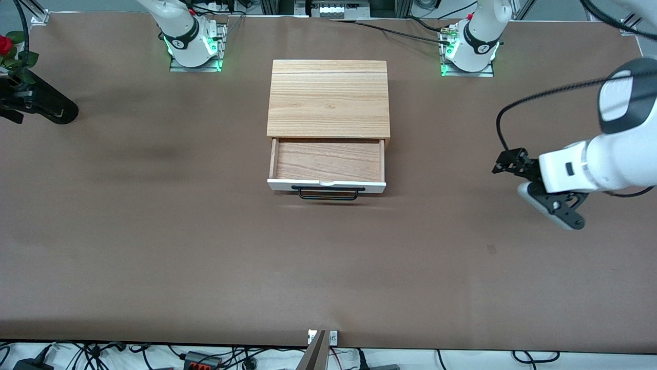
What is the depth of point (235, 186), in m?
1.119
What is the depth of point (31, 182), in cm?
112.5
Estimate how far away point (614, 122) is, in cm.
46.6
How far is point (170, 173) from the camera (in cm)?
113.5
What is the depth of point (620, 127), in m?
0.461
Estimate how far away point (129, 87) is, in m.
1.245
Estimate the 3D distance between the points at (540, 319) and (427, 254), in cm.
36.5
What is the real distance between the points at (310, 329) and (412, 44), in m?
1.086
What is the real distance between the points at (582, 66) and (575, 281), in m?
0.815
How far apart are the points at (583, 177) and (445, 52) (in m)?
0.918
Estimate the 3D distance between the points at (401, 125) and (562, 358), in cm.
84.8
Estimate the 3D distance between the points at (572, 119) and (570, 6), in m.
1.833
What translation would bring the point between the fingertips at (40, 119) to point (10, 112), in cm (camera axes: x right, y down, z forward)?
-4.2, -0.9, -2.2
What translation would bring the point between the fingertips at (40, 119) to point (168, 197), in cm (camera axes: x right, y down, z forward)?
6.0, 17.4, 42.1
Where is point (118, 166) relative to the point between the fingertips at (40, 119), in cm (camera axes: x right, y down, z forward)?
-12.7, 7.2, 45.7
